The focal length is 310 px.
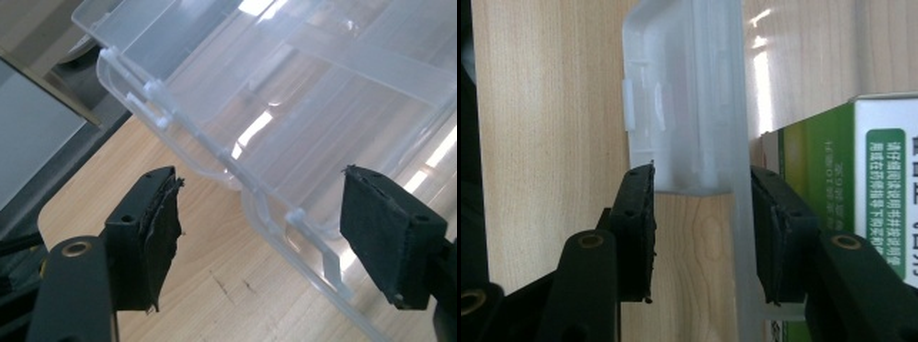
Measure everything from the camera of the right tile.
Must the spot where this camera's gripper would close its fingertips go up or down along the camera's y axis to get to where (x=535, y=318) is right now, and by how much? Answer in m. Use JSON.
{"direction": "down", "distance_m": 0.022}

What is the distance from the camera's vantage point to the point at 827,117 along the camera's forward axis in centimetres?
8.6

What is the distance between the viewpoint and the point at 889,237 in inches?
2.97

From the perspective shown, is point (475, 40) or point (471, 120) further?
point (471, 120)

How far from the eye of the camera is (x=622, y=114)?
0.169 m

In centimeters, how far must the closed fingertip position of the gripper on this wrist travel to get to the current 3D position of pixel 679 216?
6.1

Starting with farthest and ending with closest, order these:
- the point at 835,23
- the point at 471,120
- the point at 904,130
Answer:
the point at 471,120, the point at 835,23, the point at 904,130

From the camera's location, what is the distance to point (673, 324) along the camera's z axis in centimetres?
17.2

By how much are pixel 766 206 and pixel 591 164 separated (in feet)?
0.376

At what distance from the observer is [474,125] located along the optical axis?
0.756 ft

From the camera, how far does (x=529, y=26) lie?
168mm

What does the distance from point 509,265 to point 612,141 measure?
93mm

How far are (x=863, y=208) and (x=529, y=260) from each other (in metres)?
0.169

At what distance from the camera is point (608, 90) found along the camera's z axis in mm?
169

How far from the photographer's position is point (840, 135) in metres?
0.080

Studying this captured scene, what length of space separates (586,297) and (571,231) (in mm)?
128

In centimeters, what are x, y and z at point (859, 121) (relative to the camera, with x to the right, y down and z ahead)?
(3.9, -1.1, 7.3)

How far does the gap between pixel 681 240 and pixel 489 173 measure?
0.116 meters

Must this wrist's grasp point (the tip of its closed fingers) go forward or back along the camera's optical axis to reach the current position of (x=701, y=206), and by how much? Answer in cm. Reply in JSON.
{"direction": "forward", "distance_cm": 5.8}

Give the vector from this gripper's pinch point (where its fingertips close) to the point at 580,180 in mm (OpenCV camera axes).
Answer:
(-64, -3, 58)

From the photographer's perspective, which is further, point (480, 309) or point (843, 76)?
point (843, 76)

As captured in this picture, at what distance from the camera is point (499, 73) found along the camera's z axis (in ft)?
0.552

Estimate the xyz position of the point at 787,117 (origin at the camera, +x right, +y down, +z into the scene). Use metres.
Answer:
(0.052, -0.029, 0.168)

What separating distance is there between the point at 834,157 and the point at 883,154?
0.49 inches

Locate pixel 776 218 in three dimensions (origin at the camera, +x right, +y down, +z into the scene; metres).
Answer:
(0.022, 0.012, 0.079)

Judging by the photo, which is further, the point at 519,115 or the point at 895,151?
the point at 519,115

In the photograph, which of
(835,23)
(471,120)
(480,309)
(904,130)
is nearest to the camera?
(480,309)
